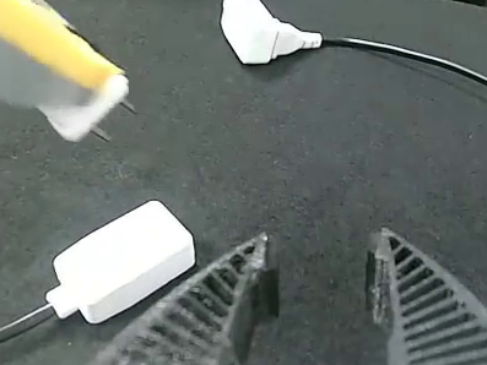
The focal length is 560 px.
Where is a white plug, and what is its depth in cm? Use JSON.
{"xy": [122, 262], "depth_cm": 21.7}
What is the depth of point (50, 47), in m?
0.12
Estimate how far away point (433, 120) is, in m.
0.31
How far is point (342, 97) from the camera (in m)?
0.32
